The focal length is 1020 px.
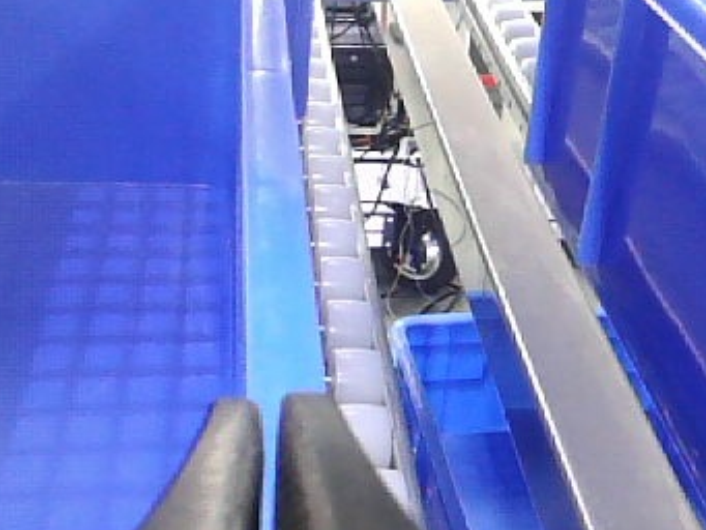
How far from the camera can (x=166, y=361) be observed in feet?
1.416

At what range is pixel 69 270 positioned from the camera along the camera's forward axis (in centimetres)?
47.7

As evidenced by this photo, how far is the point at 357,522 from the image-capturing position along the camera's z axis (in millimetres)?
89

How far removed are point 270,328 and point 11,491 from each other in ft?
0.678

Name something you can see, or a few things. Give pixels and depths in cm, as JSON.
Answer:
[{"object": "rails", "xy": [444, 125], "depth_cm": 58.8}]

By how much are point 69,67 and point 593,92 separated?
25.8 cm

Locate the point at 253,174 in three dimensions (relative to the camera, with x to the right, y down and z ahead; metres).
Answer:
(-0.026, -0.023, 0.264)

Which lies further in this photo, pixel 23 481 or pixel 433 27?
pixel 433 27

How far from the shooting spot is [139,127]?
0.525 m

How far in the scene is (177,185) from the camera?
54.4 cm

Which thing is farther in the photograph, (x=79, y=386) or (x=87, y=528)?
(x=79, y=386)

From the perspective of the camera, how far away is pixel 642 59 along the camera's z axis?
1.399 feet

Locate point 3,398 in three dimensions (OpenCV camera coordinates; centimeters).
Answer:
(-14.0, 5.4, 40.4)

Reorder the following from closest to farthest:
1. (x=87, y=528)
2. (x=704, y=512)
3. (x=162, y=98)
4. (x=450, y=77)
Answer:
(x=87, y=528), (x=704, y=512), (x=162, y=98), (x=450, y=77)

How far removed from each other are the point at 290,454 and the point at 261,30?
0.263m

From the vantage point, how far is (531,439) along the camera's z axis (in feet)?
1.308

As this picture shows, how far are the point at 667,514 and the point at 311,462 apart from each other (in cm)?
28.0

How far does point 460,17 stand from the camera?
911 mm
